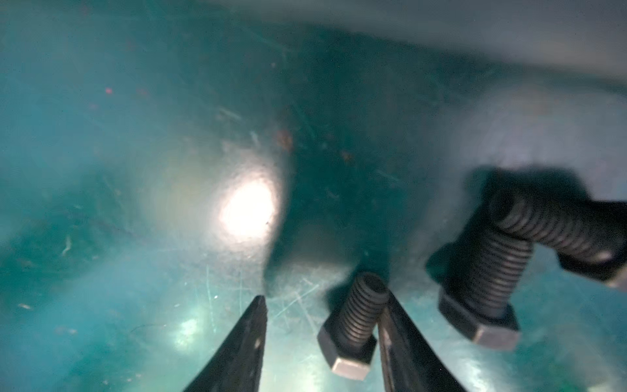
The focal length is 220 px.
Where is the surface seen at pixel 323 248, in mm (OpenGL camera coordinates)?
(4, -21, -83)

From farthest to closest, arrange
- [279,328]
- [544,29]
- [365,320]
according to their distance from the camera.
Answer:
[279,328] > [365,320] > [544,29]

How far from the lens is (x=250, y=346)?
0.071 meters

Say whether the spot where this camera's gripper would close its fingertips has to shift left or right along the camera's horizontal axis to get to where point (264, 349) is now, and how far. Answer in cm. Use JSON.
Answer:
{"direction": "left", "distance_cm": 1.9}

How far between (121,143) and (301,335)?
106 mm

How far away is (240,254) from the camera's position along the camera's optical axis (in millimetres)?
87

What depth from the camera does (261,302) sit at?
0.084m

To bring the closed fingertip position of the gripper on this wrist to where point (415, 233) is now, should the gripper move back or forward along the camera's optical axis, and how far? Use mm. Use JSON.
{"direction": "back", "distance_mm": 18}

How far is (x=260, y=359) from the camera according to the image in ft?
0.260

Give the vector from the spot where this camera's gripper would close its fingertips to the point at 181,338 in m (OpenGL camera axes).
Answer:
(-0.071, -0.024, -0.022)

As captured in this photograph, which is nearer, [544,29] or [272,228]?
[544,29]

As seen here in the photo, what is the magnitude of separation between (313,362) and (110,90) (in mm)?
140

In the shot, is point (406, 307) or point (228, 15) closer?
point (228, 15)

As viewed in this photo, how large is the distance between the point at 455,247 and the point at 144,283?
5.17 inches

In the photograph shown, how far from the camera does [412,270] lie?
85mm

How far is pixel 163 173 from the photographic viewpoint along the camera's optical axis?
0.074 metres

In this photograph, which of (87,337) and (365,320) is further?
(87,337)

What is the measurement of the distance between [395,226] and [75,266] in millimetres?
139

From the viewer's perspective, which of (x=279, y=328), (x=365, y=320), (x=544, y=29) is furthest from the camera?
(x=279, y=328)

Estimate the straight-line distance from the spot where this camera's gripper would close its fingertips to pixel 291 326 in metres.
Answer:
0.018

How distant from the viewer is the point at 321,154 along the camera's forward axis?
0.220ft

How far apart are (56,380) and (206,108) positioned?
22.4cm

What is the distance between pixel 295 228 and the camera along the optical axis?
8.0 cm

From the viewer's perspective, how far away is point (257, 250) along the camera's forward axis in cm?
8.6

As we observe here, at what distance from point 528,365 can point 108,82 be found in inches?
7.89

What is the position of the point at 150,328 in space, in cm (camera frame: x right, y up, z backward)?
(-8.5, -6.9, -11.6)

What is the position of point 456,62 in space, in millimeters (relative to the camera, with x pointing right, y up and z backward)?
(35, 29, -54)
